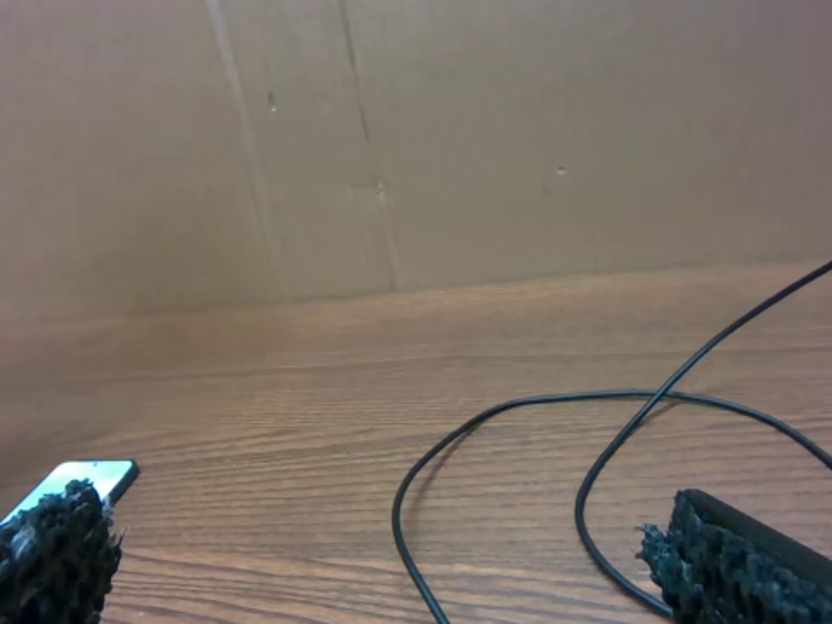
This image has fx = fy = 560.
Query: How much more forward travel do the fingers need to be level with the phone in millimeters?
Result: About 258 mm.
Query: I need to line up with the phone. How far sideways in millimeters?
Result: 216 mm to the left.
